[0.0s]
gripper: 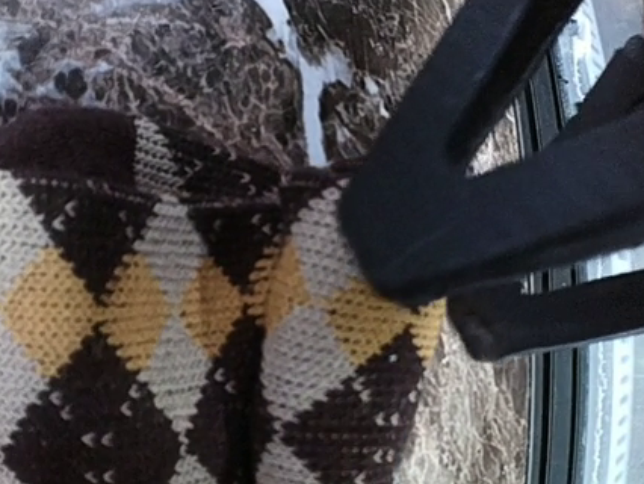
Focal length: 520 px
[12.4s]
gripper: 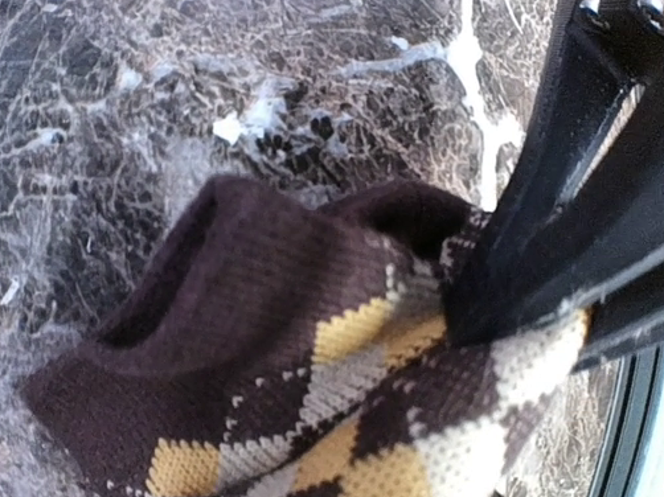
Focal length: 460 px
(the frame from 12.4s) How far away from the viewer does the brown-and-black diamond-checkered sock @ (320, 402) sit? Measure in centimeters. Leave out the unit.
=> 7
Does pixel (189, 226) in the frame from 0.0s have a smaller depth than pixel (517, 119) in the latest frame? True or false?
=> True
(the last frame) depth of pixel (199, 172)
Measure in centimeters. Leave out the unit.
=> 9
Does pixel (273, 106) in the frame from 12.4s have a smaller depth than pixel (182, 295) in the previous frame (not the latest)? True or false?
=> False
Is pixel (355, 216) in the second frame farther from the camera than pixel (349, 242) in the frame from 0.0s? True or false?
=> True
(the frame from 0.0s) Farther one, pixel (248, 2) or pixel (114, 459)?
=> pixel (248, 2)
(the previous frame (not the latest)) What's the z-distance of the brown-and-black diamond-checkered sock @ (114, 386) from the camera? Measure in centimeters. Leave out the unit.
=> 6
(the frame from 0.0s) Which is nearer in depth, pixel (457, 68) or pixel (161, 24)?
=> pixel (457, 68)
